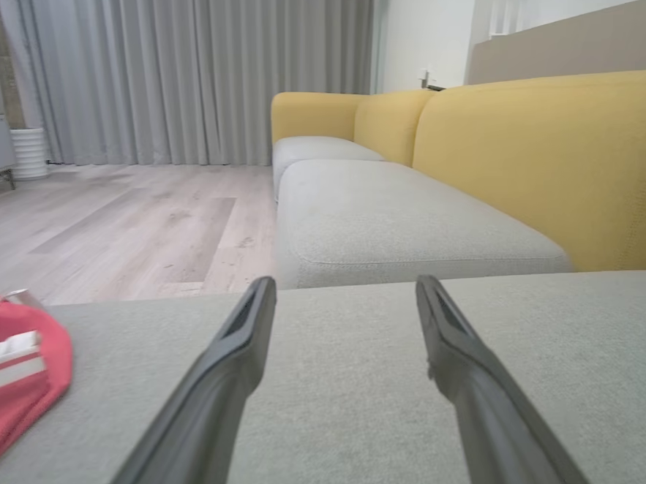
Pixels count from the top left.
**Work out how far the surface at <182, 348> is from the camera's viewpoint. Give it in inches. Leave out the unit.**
11.7

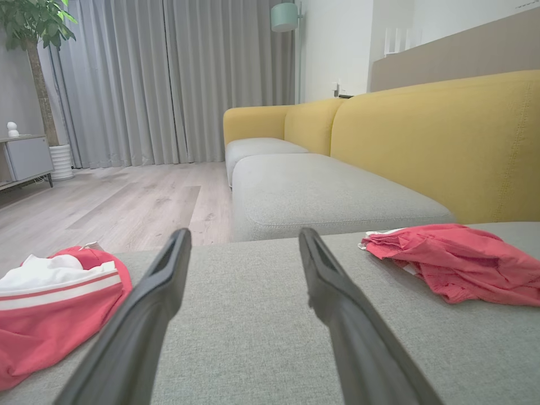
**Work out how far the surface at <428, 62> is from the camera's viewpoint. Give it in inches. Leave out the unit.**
53.3

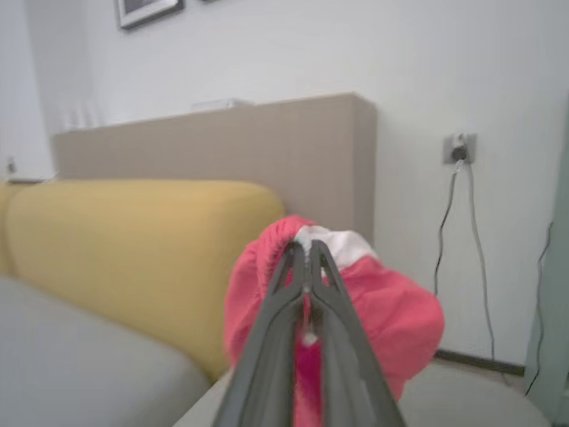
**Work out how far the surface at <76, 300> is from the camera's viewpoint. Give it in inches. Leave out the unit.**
33.8

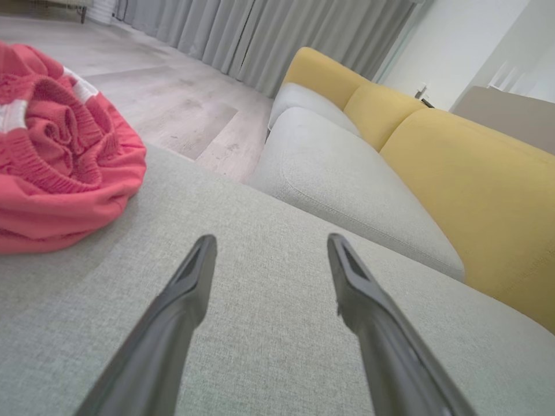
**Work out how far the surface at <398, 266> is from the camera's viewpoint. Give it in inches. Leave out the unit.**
16.7

